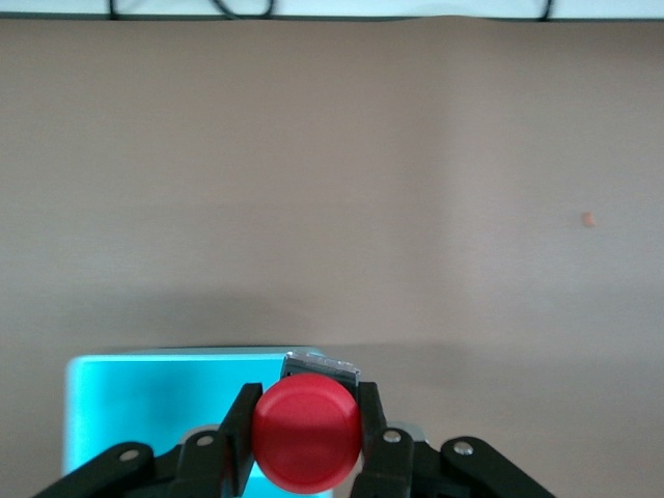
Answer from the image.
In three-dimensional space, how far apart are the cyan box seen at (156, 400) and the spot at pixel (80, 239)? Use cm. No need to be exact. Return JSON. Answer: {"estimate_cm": 13}
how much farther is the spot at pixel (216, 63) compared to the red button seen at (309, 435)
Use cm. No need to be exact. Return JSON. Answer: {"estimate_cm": 18}
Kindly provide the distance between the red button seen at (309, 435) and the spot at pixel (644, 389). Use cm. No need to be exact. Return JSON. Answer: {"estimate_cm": 28}
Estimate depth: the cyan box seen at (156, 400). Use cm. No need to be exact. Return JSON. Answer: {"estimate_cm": 29}
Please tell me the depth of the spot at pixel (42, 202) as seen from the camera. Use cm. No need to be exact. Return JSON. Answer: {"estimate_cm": 30}
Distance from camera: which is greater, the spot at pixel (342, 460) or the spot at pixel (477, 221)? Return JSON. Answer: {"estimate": "spot at pixel (477, 221)"}
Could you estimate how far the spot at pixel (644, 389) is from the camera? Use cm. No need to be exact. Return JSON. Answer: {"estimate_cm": 29}
